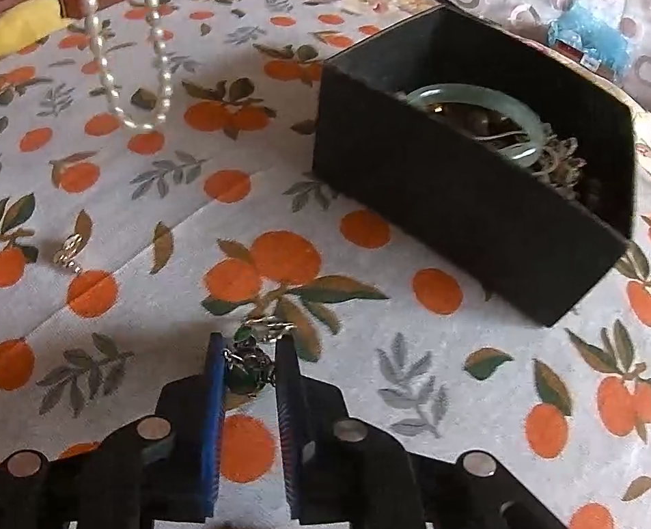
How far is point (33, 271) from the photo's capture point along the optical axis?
139 millimetres

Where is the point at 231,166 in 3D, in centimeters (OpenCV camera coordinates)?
(-4.2, -4.5, 18.6)

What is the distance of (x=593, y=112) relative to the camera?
18.7 cm

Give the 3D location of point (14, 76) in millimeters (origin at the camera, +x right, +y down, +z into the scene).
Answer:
(-220, -138, 221)

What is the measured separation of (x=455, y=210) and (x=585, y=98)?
4.92 inches

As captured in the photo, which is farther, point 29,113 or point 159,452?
point 29,113

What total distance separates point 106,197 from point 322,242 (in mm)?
97

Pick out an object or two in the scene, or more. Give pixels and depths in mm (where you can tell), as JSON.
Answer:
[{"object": "jade bangle", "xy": [479, 109]}, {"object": "orange-print cloth", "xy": [116, 221], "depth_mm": 159}, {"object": "black box", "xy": [466, 188], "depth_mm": 141}, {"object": "chain", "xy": [249, 362]}]

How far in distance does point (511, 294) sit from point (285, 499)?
4.43 inches

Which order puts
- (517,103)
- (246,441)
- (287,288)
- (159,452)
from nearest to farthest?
(159,452)
(246,441)
(287,288)
(517,103)

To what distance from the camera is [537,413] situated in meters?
0.136

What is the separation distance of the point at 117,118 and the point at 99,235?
0.082m

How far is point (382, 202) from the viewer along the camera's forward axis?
17.2cm

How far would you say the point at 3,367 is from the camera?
11.5 cm

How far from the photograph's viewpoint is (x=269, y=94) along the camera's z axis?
22.3 centimetres

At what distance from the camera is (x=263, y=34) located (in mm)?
271

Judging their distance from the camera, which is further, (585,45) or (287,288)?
(585,45)

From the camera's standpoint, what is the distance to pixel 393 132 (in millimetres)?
145
